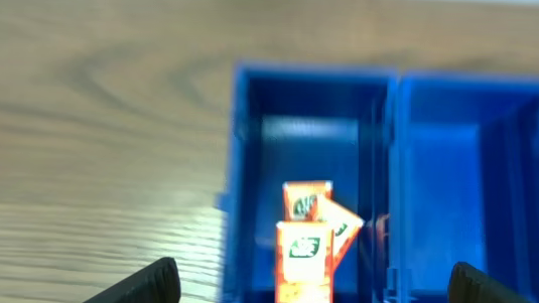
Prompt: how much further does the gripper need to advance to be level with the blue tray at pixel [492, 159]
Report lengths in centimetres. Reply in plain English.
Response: In the gripper's forward direction, the gap from the tips to the blue tray measures 16.4 cm.

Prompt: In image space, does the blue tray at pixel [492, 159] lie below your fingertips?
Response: No.

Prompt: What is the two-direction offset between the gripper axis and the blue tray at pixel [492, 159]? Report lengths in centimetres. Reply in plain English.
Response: To line the gripper up with the blue tray at pixel [492, 159] in its own frame, it should move 13.3 cm to the right and 3.7 cm down.

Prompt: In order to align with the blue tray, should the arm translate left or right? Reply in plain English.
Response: The blue tray lies to the gripper's right.

